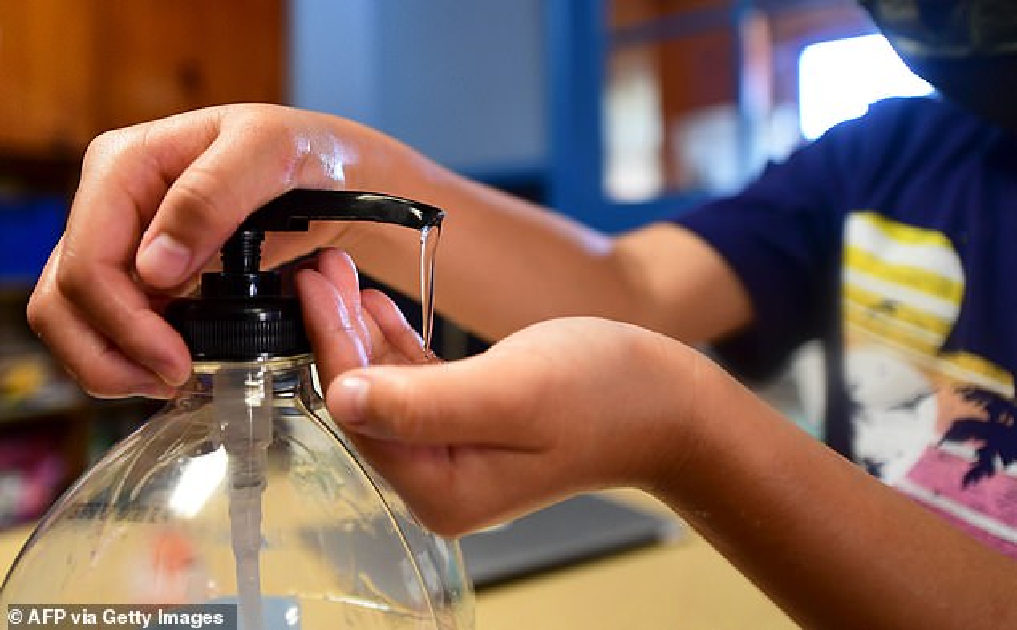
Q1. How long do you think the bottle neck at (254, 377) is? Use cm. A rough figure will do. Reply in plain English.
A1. 3 cm, roughly.

